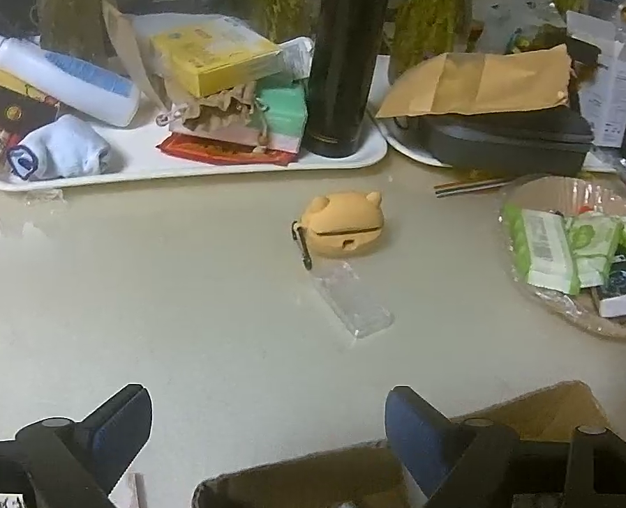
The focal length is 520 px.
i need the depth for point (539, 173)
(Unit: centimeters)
53.2 centimeters.
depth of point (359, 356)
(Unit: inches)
14.4 inches.
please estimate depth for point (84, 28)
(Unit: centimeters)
51.8 centimeters.
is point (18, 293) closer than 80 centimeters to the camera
Yes.
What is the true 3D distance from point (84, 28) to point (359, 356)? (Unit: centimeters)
47.2 centimeters.
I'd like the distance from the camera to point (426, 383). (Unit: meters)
0.357 meters.
